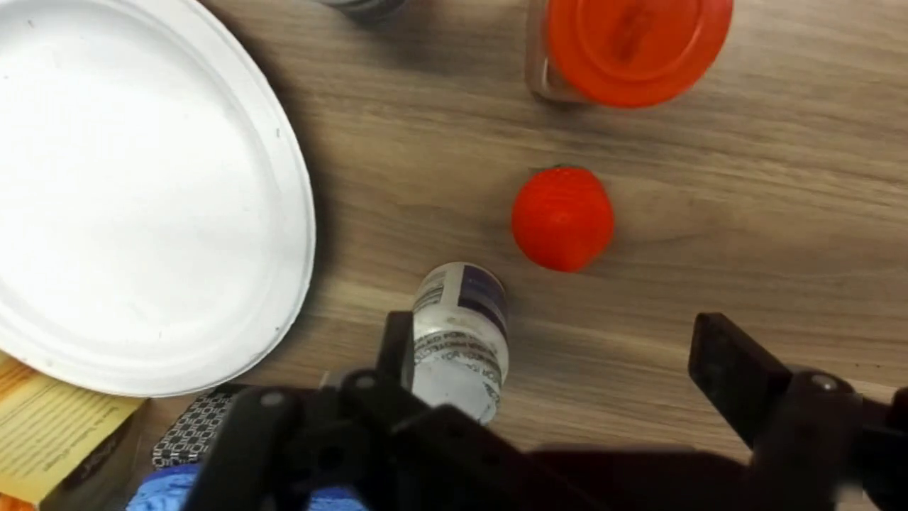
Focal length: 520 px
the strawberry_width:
4.2 centimeters.
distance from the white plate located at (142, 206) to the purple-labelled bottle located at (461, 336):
18.3 centimeters.
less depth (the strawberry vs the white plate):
The strawberry.
